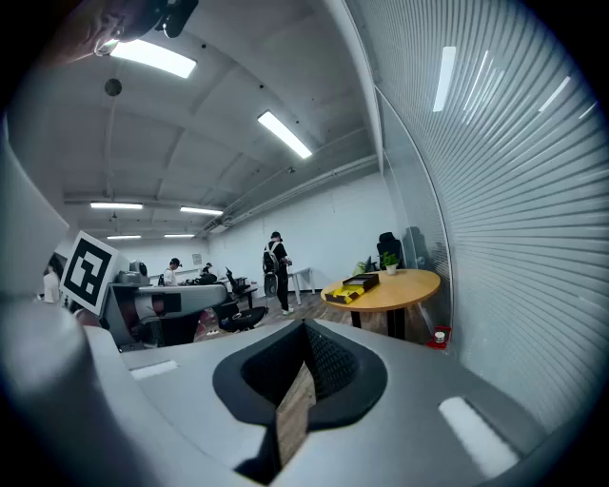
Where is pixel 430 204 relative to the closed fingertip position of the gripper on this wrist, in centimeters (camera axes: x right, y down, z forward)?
(92.7, -35.1, 72.8)

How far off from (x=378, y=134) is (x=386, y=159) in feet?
1.250

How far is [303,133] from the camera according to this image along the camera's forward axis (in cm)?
265.1

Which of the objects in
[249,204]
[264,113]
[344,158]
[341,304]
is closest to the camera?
[341,304]

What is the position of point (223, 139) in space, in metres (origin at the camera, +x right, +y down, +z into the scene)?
(-1.694, -2.208, 2.347)

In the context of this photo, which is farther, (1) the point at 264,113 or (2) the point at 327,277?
(2) the point at 327,277

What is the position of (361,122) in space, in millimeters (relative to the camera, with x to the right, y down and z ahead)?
(1202, -2638, 2399)

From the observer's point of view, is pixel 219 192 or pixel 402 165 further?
pixel 219 192

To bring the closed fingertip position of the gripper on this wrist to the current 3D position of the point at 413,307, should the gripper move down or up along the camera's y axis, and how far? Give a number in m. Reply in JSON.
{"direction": "down", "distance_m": 0.862}

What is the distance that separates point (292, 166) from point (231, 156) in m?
1.661

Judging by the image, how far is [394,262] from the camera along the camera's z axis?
49.36 inches

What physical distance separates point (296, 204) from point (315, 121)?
219.3 cm

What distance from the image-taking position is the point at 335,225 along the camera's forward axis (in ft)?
11.517

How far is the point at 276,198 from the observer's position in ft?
12.046

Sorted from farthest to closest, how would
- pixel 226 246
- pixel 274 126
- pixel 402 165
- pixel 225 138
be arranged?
pixel 226 246 → pixel 225 138 → pixel 274 126 → pixel 402 165

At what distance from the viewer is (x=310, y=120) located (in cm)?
231.7

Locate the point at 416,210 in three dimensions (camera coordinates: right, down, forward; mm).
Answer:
(1127, -353, 1221)

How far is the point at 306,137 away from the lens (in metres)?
2.765

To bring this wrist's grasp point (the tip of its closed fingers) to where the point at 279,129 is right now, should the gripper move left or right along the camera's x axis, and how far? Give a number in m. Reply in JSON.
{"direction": "left", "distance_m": 0.350}

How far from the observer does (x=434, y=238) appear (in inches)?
35.46

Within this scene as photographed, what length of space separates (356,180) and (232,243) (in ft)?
16.870

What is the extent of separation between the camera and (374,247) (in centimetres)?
305.7

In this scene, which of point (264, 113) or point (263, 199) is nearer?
point (264, 113)

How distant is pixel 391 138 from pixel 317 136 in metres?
2.186

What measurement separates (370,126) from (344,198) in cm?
170.3

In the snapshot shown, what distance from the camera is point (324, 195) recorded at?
141.84 inches

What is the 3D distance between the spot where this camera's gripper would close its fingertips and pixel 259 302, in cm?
426.7
